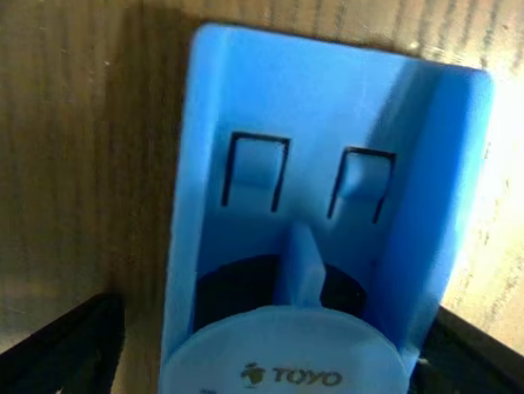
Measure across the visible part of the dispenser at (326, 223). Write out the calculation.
Physical size ≈ 5.1 cm
Edges: (175, 207), (462, 239)
Size in pixels = √((462 − 175)² + (239 − 207)²) = 289 px
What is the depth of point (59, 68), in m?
0.075
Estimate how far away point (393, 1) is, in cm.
7.4
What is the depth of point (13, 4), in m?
0.070
